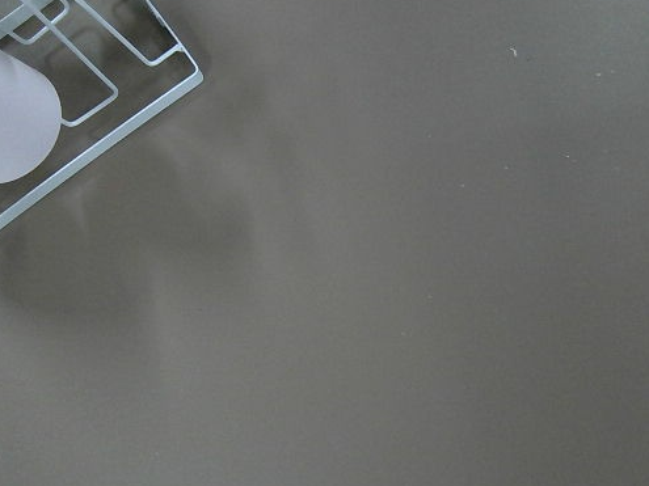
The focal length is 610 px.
The point at x=357, y=169 sits 42.9 centimetres from the camera.
The point at x=110, y=174 sits 44.4 centimetres from the camera.
The point at x=417, y=372 sits 39.9 centimetres from the camera.
The point at x=574, y=413 sits 38.6 centimetres from the camera.
The point at x=295, y=391 sits 40.4 centimetres from the camera.
The point at x=331, y=446 sits 39.5 centimetres from the camera.
The point at x=234, y=66 sits 45.2 centimetres from the camera.
